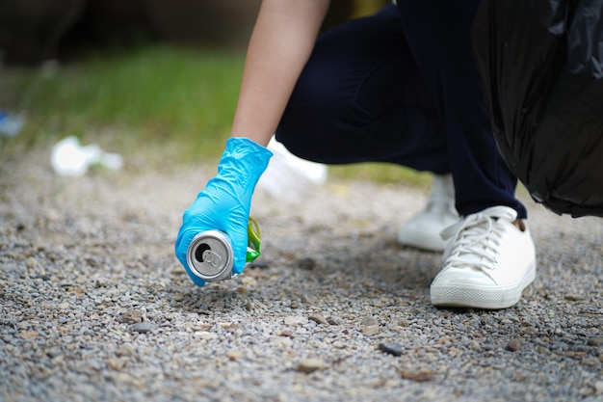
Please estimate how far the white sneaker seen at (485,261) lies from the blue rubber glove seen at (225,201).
0.34 m

